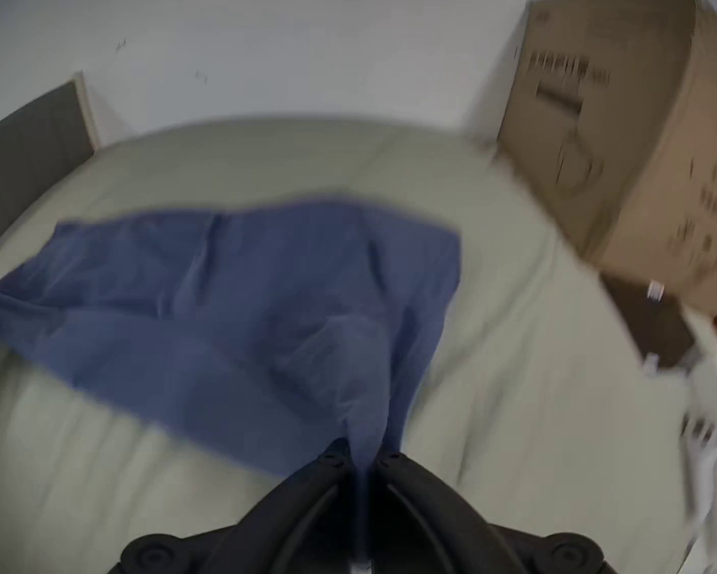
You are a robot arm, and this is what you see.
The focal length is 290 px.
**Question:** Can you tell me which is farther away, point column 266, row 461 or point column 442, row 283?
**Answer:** point column 442, row 283

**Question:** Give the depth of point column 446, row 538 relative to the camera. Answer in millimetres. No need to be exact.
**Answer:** 46

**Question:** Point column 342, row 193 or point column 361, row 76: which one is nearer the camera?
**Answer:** point column 342, row 193

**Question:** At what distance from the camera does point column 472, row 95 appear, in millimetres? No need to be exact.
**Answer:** 682

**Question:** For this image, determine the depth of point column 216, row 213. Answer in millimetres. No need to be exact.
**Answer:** 321

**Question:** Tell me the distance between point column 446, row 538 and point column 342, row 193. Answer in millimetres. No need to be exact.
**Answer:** 378

